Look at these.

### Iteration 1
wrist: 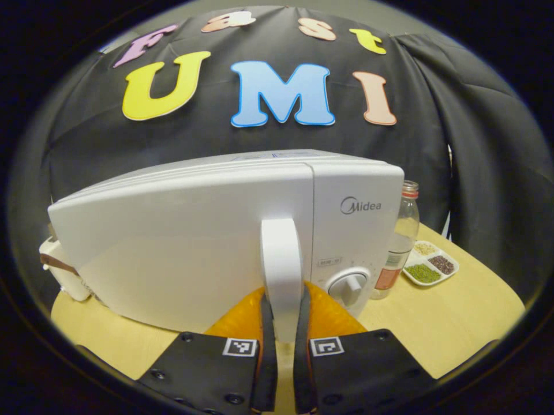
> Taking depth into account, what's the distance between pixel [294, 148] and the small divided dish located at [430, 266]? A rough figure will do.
59 cm
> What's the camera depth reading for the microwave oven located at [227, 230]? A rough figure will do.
13 cm

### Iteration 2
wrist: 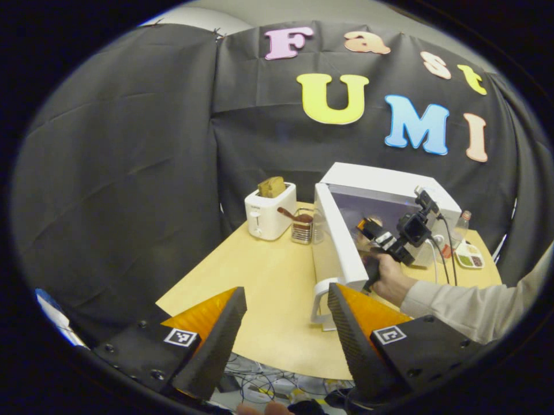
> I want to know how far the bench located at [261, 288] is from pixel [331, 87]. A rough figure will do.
102 cm
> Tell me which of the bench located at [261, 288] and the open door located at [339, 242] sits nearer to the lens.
The open door
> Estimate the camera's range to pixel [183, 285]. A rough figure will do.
47 cm

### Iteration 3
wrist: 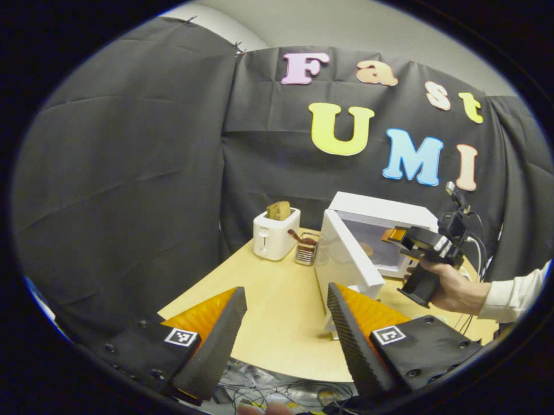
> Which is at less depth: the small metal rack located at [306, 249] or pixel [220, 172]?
The small metal rack located at [306, 249]
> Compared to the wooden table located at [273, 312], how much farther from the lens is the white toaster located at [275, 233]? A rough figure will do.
21 cm
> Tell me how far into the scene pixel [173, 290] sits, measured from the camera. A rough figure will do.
80 cm
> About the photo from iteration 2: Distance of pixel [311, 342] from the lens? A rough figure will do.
30 cm
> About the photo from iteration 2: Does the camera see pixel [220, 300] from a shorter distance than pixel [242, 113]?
Yes
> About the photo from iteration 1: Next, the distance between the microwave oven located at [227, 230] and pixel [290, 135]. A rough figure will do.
57 cm
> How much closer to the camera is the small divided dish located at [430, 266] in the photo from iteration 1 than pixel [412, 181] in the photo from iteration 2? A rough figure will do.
23 cm
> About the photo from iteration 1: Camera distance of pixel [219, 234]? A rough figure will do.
13 cm
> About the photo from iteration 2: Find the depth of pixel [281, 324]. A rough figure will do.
36 cm
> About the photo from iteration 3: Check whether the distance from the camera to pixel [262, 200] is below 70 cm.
No
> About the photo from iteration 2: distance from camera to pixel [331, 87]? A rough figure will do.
70 cm
